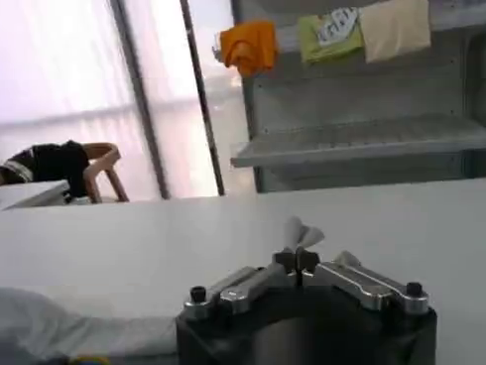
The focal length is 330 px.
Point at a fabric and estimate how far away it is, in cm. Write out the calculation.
Position in the image: (395, 21)
Opposite edges: (363, 34), (428, 23)
Apparent size = √((428 - 363)² + (34 - 23)²) = 66 px
Actual size ≈ 18.7 cm
Depth = focal length × actual size / apparent size = 330 × 18.7 / 66 = 93.5 cm
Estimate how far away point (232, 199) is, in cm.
60.0
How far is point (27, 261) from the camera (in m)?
0.47
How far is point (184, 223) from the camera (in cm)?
52.8
